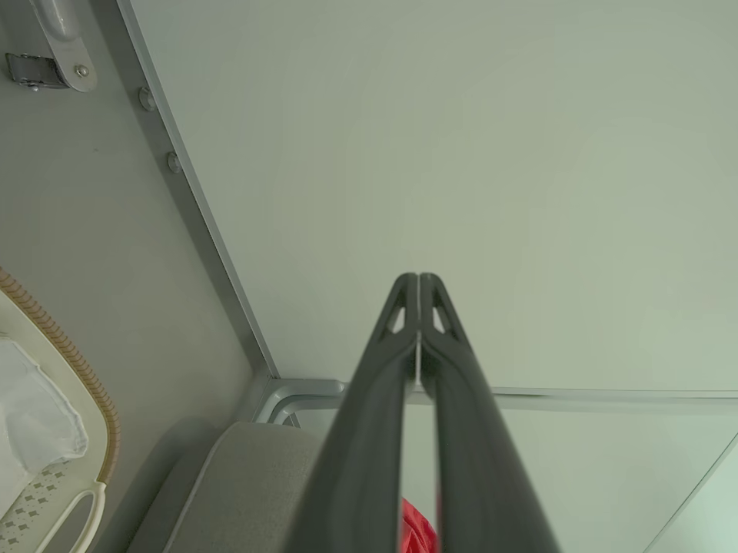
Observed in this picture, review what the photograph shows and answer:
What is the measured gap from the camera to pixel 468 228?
2.033ft

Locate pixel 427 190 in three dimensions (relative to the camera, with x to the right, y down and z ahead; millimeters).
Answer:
(96, -141, 594)

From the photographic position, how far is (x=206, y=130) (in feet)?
1.984

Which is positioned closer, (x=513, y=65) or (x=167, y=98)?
(x=513, y=65)

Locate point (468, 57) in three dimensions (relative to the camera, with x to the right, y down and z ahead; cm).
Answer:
(13.1, -29.0, 46.7)

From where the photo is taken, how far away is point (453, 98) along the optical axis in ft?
1.649

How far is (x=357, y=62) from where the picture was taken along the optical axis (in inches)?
19.73

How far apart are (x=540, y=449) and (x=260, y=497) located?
2.299 ft

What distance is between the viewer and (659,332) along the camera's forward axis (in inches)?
25.70

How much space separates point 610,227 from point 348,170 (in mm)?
430

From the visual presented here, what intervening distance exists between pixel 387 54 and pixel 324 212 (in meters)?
0.270

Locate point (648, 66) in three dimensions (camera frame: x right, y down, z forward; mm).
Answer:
(351, -265, 415)

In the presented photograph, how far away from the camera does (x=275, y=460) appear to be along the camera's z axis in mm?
638

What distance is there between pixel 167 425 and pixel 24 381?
36.1cm

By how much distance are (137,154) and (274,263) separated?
28.6cm

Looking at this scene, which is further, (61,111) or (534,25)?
(61,111)

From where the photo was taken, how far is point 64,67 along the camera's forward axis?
17.58 inches

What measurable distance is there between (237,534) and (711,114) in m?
0.872

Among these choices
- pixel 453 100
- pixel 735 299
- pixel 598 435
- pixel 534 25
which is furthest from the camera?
pixel 598 435

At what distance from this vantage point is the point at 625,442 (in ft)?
2.794

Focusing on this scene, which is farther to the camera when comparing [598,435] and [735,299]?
[598,435]

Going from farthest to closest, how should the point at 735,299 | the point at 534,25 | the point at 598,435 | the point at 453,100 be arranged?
1. the point at 598,435
2. the point at 735,299
3. the point at 453,100
4. the point at 534,25

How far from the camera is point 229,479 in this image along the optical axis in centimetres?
62.0
